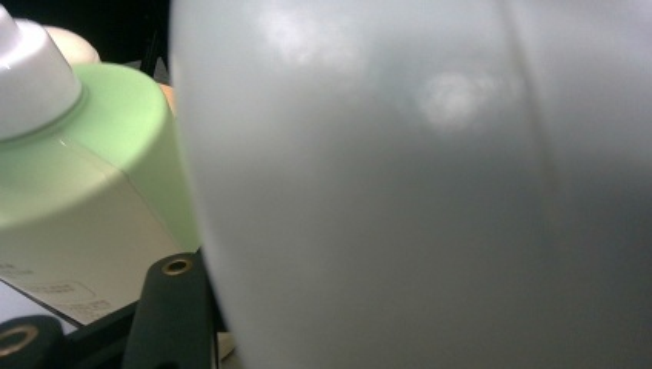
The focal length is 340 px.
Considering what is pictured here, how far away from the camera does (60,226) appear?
0.094m

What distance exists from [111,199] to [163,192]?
0.062 feet

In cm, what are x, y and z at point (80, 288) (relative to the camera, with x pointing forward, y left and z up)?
(11.5, 8.5, -3.6)

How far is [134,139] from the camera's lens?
0.106 m

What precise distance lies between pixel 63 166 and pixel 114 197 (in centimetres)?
1.6

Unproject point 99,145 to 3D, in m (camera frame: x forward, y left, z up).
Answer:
(0.102, 0.070, 0.012)

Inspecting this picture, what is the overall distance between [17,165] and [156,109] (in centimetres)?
4.2

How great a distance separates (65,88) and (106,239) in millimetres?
50

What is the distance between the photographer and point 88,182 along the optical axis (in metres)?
0.095

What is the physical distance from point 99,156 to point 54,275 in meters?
0.043

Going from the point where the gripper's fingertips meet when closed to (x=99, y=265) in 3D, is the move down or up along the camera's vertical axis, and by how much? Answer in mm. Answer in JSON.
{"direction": "down", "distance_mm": 21}

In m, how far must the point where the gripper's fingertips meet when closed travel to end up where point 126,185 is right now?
0.070

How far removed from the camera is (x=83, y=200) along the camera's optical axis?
9.4 centimetres

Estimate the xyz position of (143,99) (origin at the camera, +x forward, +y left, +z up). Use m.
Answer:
(0.103, 0.056, 0.026)

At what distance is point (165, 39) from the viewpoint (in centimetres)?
132.0

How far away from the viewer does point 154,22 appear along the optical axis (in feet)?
4.106

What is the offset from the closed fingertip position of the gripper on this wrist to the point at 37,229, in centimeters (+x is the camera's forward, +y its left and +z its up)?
(-2.1, 8.8, -0.6)

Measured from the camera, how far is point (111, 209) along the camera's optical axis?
0.101 meters

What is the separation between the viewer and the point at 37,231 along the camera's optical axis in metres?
0.092

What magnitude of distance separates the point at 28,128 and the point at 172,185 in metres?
0.048

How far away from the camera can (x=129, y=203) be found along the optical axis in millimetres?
104
